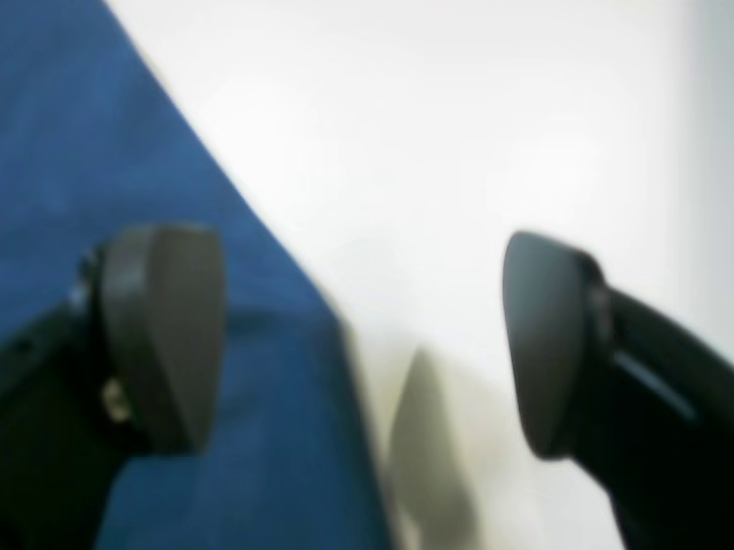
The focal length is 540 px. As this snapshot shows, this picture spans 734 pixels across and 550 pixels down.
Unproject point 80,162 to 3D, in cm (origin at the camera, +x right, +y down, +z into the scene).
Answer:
(-8.8, -3.4, 16.8)

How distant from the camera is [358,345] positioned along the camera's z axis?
151 mm

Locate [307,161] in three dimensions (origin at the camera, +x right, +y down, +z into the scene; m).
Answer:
(-0.018, -0.033, 0.163)

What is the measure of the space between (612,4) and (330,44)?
0.09 metres

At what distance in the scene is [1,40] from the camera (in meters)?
0.18

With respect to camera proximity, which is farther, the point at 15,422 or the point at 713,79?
the point at 713,79

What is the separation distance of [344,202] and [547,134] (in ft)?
0.20

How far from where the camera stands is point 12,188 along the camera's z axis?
169 mm

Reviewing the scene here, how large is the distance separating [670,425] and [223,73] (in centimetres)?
15.6

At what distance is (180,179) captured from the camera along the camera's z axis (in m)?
0.16

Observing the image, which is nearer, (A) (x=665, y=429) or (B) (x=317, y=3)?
(A) (x=665, y=429)

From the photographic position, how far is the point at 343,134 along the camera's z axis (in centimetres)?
16.4

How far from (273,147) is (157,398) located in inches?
4.11

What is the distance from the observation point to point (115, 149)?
0.17 meters

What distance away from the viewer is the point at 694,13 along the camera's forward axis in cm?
16.7

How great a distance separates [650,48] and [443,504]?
0.14 m

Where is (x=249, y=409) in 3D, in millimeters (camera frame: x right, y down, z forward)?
(-33, 38, 150)

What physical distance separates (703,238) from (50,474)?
0.534 ft

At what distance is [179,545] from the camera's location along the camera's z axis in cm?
14.4

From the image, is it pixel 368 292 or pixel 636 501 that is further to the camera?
pixel 368 292

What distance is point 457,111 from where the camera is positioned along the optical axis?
16.4cm
